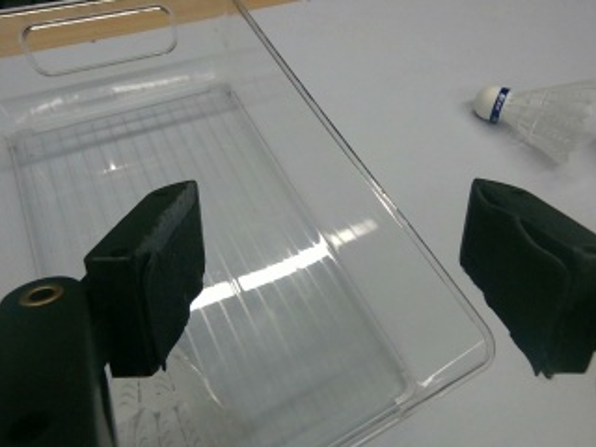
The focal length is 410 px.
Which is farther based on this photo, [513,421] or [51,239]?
[51,239]

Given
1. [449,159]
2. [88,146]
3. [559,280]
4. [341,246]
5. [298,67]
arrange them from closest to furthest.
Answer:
[559,280]
[341,246]
[88,146]
[449,159]
[298,67]

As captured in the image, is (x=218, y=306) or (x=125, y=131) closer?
(x=218, y=306)

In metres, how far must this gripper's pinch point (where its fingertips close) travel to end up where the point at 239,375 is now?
0.125

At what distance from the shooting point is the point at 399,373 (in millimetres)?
207

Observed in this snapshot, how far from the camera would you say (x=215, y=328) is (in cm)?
21.0

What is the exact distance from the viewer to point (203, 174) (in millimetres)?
265

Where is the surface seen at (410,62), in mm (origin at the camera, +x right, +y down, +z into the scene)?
(102, -146, 363)

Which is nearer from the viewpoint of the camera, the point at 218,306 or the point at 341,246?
the point at 218,306

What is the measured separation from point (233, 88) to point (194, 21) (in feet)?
0.325

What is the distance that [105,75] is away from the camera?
30.9 centimetres

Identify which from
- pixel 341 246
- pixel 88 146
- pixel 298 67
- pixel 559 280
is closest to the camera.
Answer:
pixel 559 280

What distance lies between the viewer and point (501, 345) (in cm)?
22.1

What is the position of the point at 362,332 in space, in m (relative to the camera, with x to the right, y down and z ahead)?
(0.035, 0.059, 0.217)

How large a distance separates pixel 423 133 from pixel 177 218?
0.862 ft

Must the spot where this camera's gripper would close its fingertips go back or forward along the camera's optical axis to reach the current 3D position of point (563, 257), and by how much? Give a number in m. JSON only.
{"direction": "back", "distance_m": 0.034}

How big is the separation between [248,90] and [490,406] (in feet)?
0.872

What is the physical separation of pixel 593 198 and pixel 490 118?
9.5cm

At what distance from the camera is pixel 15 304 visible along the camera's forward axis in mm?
70

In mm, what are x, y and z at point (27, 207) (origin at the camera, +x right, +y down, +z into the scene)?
(-159, -9, 238)

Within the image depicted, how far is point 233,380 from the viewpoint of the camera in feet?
0.645

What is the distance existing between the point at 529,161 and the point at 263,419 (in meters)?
0.267

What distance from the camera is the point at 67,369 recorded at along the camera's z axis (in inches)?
2.27

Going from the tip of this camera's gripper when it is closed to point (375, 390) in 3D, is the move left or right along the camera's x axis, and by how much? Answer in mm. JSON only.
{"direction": "right", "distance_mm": 32}

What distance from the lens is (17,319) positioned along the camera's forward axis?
6.7cm

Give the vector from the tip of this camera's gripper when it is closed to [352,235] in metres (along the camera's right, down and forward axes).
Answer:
(0.027, 0.012, 0.144)

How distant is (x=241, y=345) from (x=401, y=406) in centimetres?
8.5
